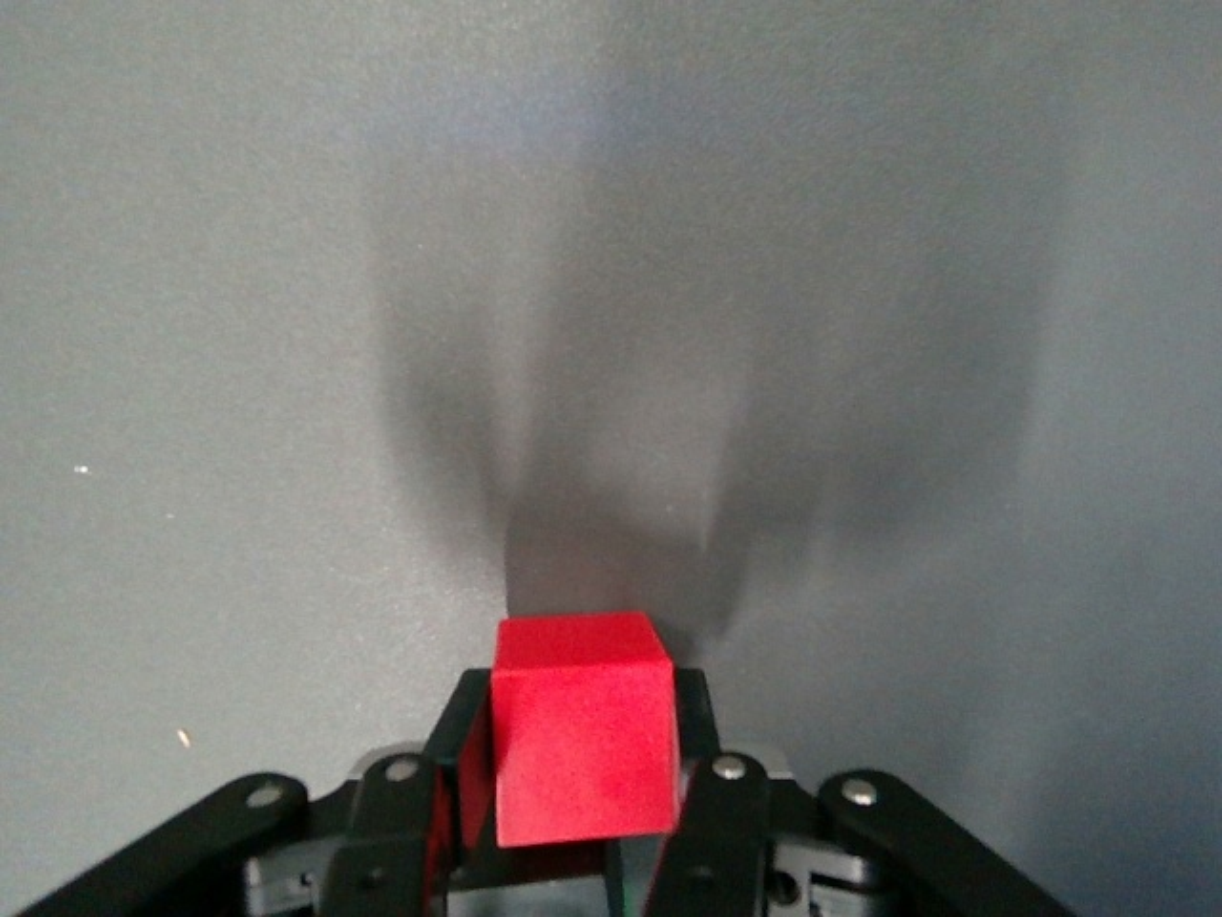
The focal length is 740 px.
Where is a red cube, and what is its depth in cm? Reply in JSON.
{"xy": [583, 682], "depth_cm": 13.8}
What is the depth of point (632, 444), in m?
0.165
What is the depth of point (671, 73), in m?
0.145
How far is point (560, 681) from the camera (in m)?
0.137
